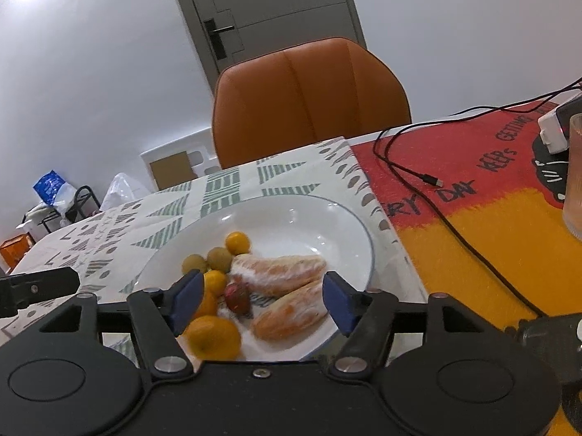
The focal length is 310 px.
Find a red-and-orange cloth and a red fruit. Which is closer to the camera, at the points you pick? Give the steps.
Red-and-orange cloth: pixel (503, 193), depth ~ 25.7 cm
Red fruit: pixel (237, 297), depth ~ 22.9 cm
Compare the depths: 22.9 < 25.7
Closer: red fruit
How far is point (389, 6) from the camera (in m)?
1.012
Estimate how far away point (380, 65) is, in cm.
65.0
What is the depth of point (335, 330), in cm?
16.3
